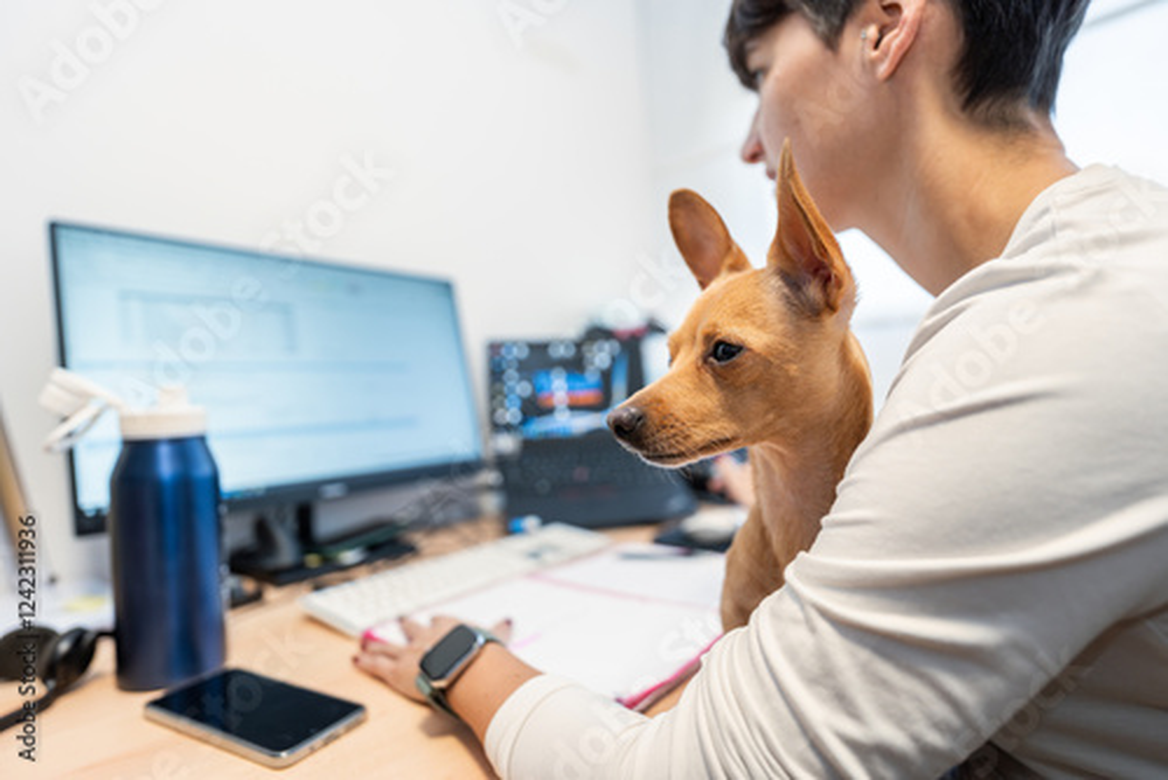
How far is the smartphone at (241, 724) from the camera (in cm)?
54.2
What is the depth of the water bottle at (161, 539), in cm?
61.7
